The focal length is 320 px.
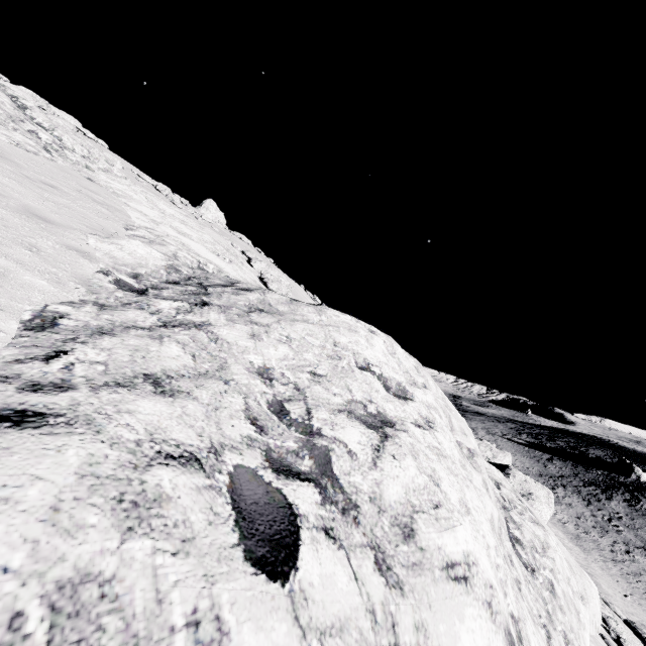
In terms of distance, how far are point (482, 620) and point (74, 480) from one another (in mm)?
4162

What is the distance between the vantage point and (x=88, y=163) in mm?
13477

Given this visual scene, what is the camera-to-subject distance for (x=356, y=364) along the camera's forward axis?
18.7 ft

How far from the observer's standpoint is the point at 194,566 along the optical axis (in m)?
2.03

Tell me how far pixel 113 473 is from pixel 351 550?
2.26 metres

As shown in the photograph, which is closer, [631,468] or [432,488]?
[432,488]

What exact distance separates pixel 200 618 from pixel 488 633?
10.9 ft

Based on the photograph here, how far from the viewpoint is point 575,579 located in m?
9.23

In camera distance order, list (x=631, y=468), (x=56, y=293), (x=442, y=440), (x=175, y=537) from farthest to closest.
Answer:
(x=631, y=468) → (x=442, y=440) → (x=56, y=293) → (x=175, y=537)

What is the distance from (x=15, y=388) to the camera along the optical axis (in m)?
2.52

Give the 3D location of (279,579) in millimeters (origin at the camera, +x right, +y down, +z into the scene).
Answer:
(-311, 1817, 2285)

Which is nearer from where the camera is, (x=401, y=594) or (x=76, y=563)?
(x=76, y=563)

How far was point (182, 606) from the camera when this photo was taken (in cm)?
182

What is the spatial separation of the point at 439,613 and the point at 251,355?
3550 millimetres

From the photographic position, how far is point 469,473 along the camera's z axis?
560 centimetres

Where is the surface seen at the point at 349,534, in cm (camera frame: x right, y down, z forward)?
(27, 212, 324)

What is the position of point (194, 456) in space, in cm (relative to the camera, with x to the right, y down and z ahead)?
(-109, 113, 274)

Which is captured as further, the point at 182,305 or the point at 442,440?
the point at 442,440

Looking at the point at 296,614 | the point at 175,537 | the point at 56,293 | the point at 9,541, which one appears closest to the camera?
the point at 9,541

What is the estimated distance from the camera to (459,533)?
151 inches

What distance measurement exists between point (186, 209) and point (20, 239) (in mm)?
18423

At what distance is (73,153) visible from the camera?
42.7 feet

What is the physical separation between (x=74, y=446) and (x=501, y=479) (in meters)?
12.4
